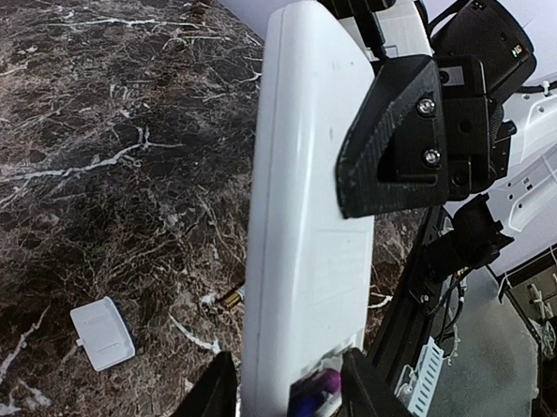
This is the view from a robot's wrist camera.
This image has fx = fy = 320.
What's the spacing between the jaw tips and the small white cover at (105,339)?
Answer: ~17.5 centimeters
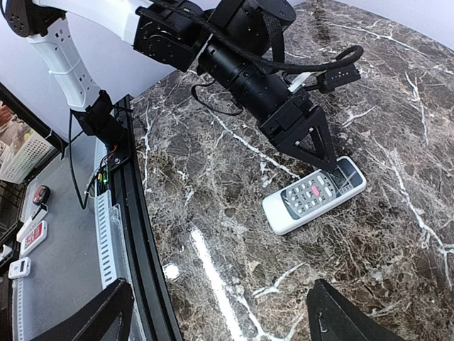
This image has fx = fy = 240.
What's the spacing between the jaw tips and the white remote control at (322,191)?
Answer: ~22.7 centimeters
